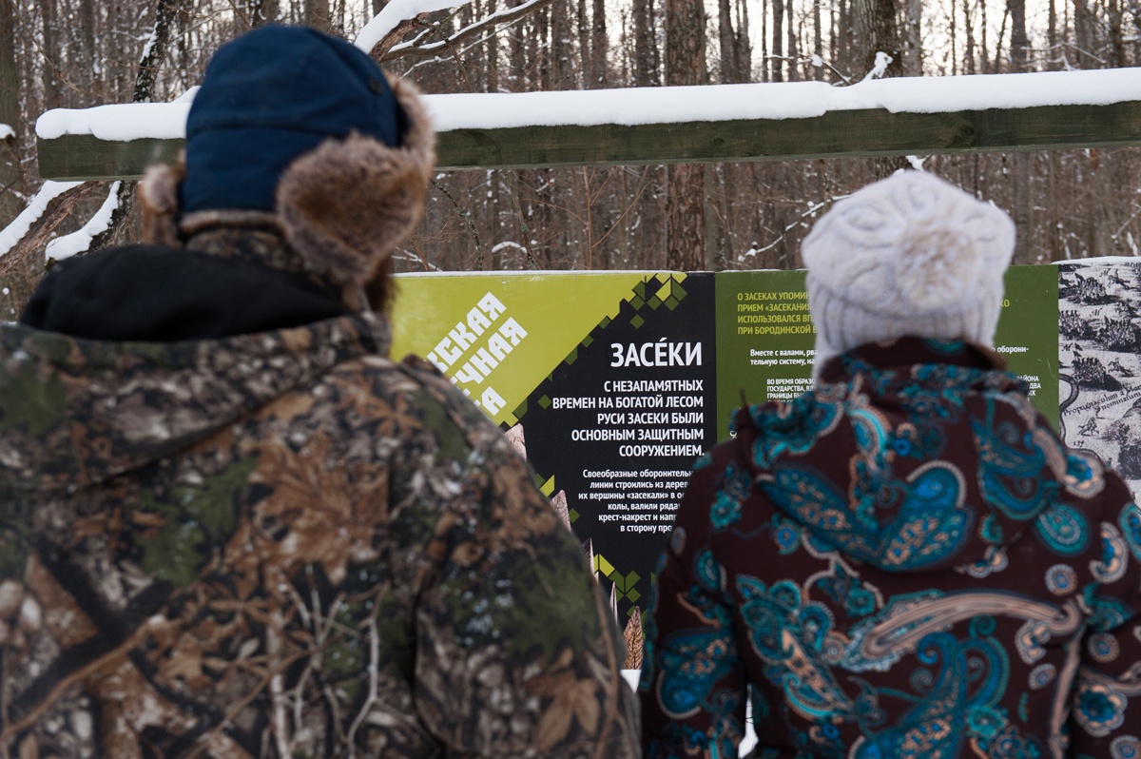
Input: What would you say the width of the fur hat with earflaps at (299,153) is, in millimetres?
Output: 273
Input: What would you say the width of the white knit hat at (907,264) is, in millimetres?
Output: 227
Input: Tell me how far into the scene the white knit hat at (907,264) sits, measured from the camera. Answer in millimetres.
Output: 1834
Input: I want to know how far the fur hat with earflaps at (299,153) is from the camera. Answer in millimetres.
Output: 1659
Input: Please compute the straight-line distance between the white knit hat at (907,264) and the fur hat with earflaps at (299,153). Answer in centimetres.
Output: 65.1
